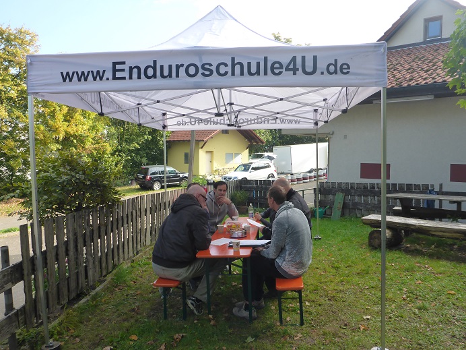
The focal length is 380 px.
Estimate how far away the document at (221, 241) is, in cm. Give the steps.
Edge pixels: (210, 244), (232, 239)
True span ~ 23.8 cm
Span in the image = sqrt((232 - 210)**2 + (244 - 239)**2) = 23 px
Distance from the camera = focal length * true span / span in the image = 380 * 23.8 / 23 = 393.2 cm
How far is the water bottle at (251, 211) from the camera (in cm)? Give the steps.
Edge pixels: (250, 203), (251, 218)
True span ~ 22.5 cm
Span in the image = sqrt((251 - 250)**2 + (218 - 203)**2) = 15 px
Distance from the camera = focal length * true span / span in the image = 380 * 22.5 / 15 = 570.0 cm
